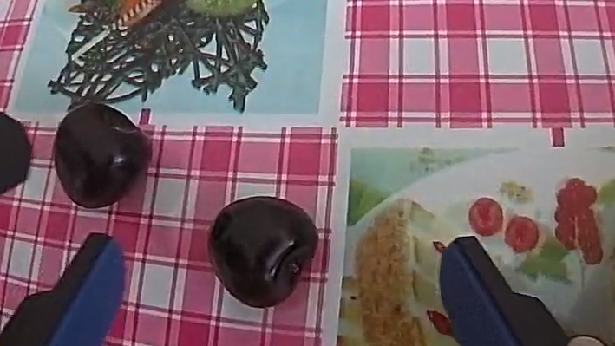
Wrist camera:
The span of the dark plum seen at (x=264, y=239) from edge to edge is 2.5 centimetres.
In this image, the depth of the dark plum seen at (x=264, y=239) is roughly 12.2 centimetres.
